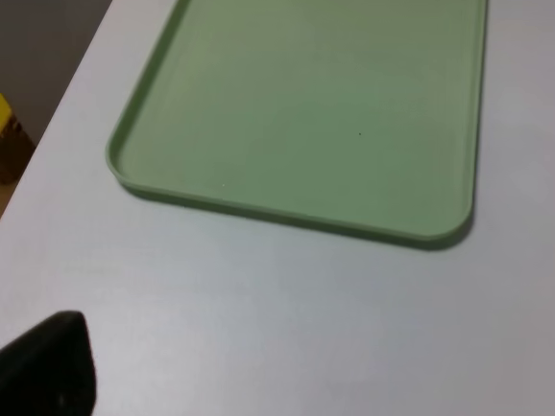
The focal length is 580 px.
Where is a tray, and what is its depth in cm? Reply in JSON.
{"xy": [317, 104], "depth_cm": 44.1}
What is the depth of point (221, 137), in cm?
42.2
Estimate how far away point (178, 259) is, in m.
0.371
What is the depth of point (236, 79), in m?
0.454
